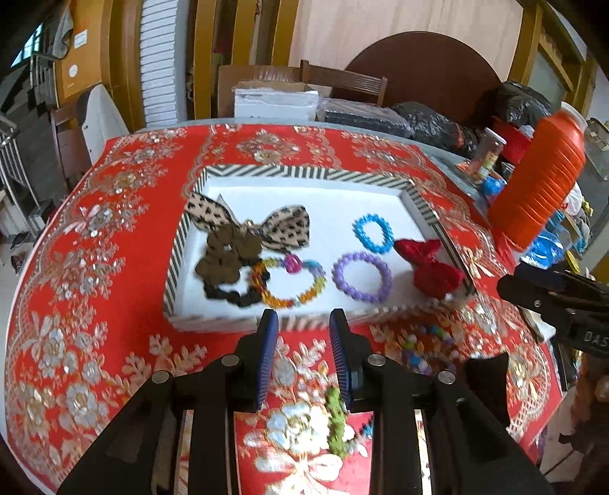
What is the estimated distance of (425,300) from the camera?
9.70 inches

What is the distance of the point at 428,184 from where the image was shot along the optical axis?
450 millimetres

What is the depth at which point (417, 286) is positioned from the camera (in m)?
0.231

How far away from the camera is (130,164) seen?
355 millimetres

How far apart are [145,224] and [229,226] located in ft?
0.451

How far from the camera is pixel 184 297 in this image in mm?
206

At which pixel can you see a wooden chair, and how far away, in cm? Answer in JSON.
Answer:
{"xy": [344, 82], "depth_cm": 77.1}

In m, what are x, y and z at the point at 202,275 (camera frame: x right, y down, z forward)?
(-0.095, 0.019, 0.202)

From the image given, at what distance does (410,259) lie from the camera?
28.0cm

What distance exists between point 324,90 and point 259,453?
131.7 centimetres

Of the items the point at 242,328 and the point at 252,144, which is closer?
the point at 242,328

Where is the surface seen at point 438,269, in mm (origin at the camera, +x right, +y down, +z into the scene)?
(163, 17, 252)

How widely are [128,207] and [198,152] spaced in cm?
18.6

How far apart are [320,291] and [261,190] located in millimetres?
177

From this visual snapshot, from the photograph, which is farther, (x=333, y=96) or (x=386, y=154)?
(x=333, y=96)

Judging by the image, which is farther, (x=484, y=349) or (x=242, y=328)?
(x=484, y=349)

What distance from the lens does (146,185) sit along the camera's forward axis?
1.035ft

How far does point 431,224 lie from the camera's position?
30.8 cm
